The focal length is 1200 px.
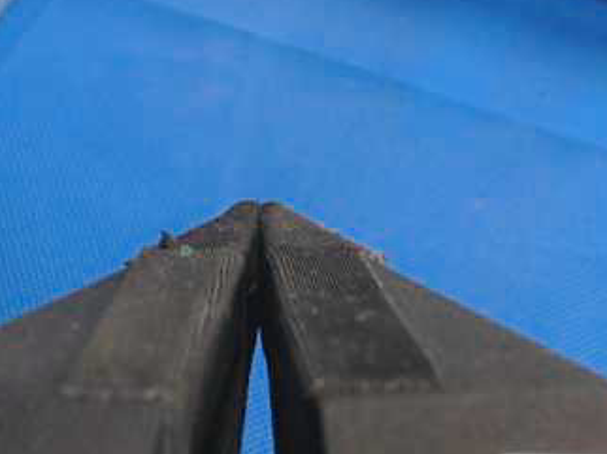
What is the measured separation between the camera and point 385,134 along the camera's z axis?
0.285 meters

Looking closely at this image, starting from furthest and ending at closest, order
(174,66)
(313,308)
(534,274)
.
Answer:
(174,66)
(534,274)
(313,308)

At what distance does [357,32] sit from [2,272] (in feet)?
0.361

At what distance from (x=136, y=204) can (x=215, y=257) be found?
0.151 m

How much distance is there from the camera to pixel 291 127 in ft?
0.930

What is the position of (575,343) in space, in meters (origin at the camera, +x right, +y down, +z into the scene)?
(0.057, 0.024, 0.255)

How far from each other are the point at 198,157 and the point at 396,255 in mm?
51

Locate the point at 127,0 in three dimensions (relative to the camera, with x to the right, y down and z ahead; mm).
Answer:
(-45, -58, 305)

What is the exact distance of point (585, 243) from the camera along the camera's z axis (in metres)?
0.271

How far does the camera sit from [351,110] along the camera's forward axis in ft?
0.947

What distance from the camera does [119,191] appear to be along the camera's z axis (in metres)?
0.268

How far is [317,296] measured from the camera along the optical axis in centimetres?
10.4

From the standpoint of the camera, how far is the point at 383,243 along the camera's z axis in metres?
0.266

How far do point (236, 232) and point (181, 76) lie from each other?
0.161 meters

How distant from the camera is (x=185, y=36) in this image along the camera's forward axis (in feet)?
0.980

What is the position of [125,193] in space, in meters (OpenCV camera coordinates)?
(-0.040, -0.008, 0.268)

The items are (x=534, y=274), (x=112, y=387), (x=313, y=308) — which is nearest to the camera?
(x=112, y=387)

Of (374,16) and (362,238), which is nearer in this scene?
(362,238)

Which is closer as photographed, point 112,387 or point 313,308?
point 112,387

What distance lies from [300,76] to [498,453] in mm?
228

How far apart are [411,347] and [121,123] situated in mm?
201

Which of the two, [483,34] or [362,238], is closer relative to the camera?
[362,238]

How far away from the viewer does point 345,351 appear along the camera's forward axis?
0.087 m
